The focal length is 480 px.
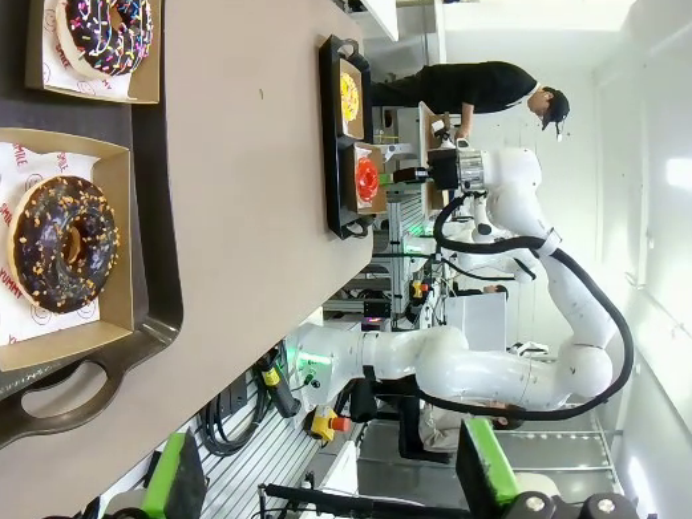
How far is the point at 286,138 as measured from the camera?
729 millimetres

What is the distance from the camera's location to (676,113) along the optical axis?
2853mm

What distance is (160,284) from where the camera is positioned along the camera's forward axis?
16.60 inches

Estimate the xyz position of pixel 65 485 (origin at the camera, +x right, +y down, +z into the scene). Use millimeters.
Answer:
(-220, 175, 303)

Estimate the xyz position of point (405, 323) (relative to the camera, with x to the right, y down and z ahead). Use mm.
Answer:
(367, 389, 2919)

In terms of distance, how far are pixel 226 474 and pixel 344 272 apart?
0.476m

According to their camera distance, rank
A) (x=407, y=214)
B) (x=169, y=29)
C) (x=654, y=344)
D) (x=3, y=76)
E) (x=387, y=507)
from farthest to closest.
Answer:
(x=654, y=344) > (x=407, y=214) > (x=387, y=507) > (x=169, y=29) > (x=3, y=76)

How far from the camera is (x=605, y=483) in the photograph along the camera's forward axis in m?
3.784

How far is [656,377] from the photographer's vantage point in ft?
10.606

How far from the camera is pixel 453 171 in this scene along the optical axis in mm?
977

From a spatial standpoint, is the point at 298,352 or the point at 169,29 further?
the point at 298,352

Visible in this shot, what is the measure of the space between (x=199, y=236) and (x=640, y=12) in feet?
13.999

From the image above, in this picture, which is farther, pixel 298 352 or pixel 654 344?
pixel 654 344

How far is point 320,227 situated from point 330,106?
22.3 cm

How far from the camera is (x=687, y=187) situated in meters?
2.788

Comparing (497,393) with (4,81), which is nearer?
(4,81)

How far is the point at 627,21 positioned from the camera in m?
3.438

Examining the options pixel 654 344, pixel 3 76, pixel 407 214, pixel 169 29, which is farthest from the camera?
pixel 654 344

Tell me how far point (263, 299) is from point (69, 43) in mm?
445

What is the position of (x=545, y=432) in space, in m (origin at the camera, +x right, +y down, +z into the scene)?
(2.054, 1.756, 4.444)

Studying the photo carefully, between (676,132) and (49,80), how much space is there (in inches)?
149.33

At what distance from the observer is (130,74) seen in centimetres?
36.7

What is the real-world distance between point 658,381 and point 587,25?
3.133 meters
